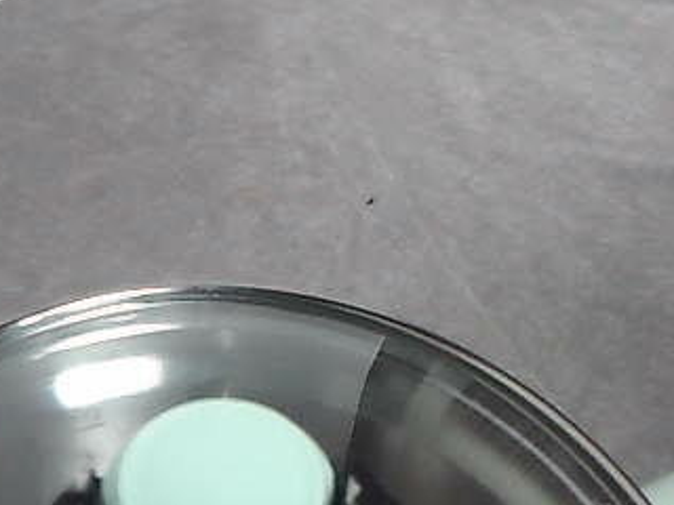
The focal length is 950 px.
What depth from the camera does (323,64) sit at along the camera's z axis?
566 mm

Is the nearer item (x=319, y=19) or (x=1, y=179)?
(x=1, y=179)

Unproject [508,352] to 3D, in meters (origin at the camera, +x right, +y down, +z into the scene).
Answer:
(0.069, 0.041, 0.402)

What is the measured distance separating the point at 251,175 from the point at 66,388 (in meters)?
0.30

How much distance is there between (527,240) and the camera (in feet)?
1.51

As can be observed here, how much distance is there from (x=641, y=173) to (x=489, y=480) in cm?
36.3

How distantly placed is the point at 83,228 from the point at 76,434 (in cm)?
26.7

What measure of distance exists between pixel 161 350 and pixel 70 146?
0.32m

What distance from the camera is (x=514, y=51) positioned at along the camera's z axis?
1.962ft

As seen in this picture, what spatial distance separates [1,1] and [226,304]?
1.546 feet

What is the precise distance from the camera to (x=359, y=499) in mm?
108

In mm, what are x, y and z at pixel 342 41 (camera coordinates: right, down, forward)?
(3, -129, 589)

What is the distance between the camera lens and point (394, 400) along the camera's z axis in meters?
0.19

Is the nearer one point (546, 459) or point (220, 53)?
point (546, 459)

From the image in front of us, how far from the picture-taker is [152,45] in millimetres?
565

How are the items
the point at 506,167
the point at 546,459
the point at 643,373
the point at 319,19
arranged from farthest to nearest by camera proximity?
the point at 319,19 > the point at 506,167 > the point at 643,373 > the point at 546,459

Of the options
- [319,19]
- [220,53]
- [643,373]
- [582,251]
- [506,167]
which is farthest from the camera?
[319,19]

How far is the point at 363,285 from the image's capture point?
424 millimetres

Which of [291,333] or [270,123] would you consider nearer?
[291,333]

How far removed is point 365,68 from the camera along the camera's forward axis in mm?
567

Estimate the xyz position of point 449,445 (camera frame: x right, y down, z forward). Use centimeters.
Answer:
(2.1, 3.6, 18.3)

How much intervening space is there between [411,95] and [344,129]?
0.180 ft

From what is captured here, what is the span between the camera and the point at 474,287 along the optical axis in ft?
1.41
